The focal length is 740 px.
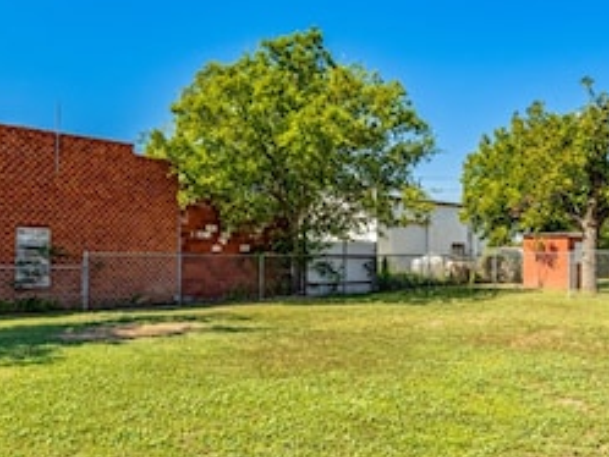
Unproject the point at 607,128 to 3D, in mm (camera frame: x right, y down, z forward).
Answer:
(10700, -3499, 25716)

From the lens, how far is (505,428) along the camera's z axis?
5481mm

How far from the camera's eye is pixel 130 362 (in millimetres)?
8643

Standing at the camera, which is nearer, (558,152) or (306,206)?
(306,206)

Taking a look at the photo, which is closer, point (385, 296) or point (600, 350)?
point (600, 350)

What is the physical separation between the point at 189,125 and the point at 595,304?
456 inches

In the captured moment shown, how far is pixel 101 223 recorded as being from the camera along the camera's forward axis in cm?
1917

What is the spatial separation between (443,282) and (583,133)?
7498 millimetres

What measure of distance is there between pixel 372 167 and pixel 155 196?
611cm

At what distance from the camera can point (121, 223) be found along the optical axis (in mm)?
19578

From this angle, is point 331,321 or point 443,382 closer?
point 443,382

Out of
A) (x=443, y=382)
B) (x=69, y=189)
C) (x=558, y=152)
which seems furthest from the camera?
(x=558, y=152)

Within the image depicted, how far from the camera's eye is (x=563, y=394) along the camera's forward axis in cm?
671

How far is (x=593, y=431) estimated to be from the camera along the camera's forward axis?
5.39m

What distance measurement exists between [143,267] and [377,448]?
15577 millimetres

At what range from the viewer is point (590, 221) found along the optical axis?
1025 inches

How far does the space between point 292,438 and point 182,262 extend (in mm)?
15750

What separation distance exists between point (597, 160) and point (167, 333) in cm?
1943

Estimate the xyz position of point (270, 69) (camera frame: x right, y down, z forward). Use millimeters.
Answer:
(-903, -4335, 20437)

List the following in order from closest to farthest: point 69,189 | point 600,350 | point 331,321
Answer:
point 600,350, point 331,321, point 69,189

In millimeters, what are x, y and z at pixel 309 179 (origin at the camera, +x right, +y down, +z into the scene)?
(168, -1317, 20273)

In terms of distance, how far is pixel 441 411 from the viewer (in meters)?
6.04

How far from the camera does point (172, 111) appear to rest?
2069cm
